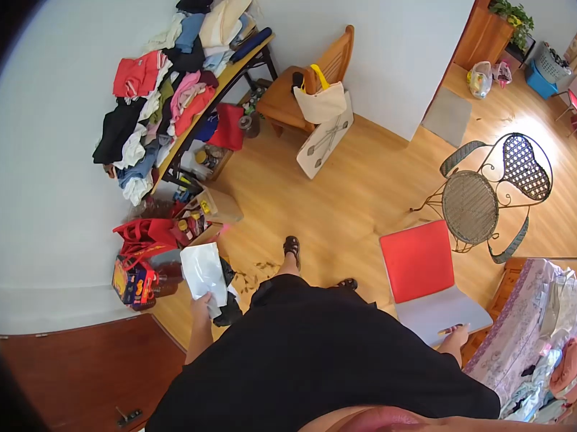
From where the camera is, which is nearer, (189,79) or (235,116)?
(189,79)

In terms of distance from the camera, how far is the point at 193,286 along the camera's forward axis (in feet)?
2.140

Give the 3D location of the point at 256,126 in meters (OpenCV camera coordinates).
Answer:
(-0.282, -0.758, 1.778)

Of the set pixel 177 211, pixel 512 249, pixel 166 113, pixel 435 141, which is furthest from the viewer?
pixel 177 211

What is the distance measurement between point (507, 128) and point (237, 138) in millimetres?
2544

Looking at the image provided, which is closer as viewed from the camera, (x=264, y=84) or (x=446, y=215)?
(x=446, y=215)

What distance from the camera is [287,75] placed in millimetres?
1337

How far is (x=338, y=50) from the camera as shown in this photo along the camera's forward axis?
31.79 inches

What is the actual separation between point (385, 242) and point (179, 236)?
4.468 feet

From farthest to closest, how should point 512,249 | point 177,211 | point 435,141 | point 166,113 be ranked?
point 177,211 > point 435,141 > point 166,113 > point 512,249

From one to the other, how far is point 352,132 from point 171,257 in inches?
66.01

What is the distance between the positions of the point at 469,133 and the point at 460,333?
1.639 metres

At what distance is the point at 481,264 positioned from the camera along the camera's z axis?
3.878 ft

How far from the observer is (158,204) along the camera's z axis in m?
1.497

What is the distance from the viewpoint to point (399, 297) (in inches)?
36.20

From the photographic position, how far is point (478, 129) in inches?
50.28

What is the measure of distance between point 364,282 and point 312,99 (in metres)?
1.179

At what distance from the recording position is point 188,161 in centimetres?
163.6

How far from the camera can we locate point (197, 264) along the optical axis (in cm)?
67.7

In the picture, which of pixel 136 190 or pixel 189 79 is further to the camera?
pixel 136 190

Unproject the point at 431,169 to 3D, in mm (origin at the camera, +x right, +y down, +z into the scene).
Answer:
(996, -335, 1307)

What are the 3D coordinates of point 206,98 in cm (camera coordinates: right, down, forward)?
(-46.6, -63.3, 103.9)

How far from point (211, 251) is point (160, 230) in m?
0.895
